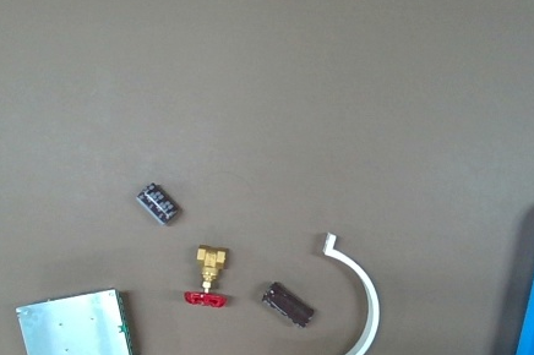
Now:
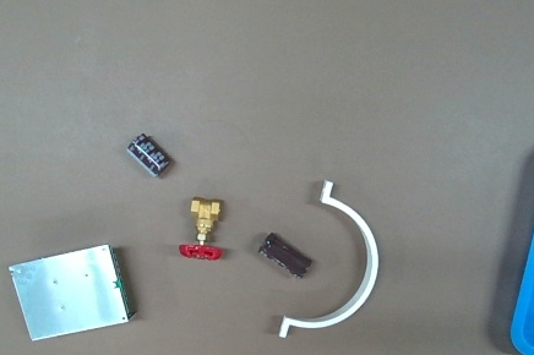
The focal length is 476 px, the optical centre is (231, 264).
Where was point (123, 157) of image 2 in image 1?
[132, 205]
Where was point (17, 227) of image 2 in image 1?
[26, 268]
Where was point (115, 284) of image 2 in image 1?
[120, 329]
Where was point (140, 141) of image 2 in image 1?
[150, 190]
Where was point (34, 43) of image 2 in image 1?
[52, 94]
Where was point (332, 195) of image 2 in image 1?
[335, 247]
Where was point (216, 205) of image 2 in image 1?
[221, 253]
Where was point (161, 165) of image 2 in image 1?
[169, 214]
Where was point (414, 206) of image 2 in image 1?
[415, 259]
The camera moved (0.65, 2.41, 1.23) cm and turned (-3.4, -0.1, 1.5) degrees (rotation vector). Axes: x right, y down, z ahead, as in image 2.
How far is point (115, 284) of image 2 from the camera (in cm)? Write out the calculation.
In image 1: (120, 329)
Lens distortion: small
Corrected for the turn = (120, 329) rotated by (3.4, 0.1, -1.5) degrees = (123, 303)
Shift in y = 303 - 284 = 19 px
Pixels from centre = 303 - 264 = 39 px
Depth = (focal length · move down - pixels from centre · move ahead) / shift = (476 · 2.41 - 39 · 1.23) / 19 = (1147.16 - 47.97) / 19 = 1099.19 / 19 = 57.9 cm
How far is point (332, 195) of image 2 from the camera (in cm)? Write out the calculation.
In image 1: (335, 247)
Lens distortion: small
Corrected for the turn = (335, 247) rotated by (3.4, 0.1, -1.5) degrees = (335, 216)
Shift in y = 216 - 195 = 21 px
Pixels from centre = 216 - 264 = -48 px
Depth = (focal length · move down - pixels from centre · move ahead) / shift = (476 · 2.41 - (-48) · 1.23) / 21 = (1147.16 - (-59.04)) / 21 = 1206.2 / 21 = 57.4 cm
